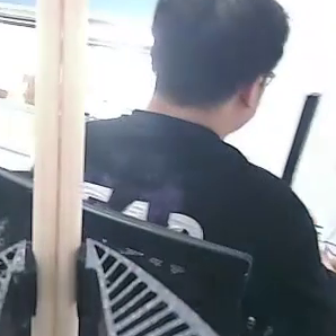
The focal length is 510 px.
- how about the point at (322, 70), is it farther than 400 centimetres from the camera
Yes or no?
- No
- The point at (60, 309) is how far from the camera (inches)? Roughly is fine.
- ~5 inches
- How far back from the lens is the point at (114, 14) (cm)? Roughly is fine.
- ~215 centimetres
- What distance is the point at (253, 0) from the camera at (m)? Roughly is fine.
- ~0.73 metres
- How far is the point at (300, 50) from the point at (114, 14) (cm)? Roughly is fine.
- ~75 centimetres
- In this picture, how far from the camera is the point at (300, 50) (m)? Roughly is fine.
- ~1.97 metres
